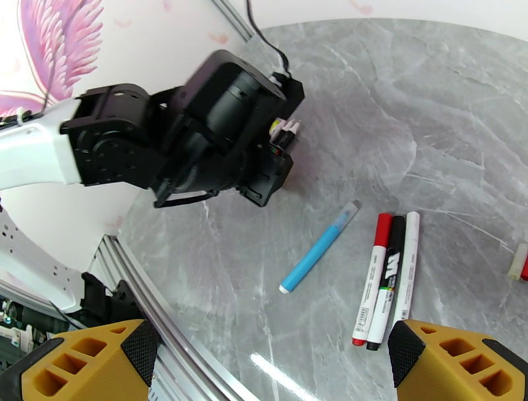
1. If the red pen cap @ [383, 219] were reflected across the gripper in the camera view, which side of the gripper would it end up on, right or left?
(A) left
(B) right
A
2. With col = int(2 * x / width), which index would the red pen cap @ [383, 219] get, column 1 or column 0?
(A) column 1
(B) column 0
A
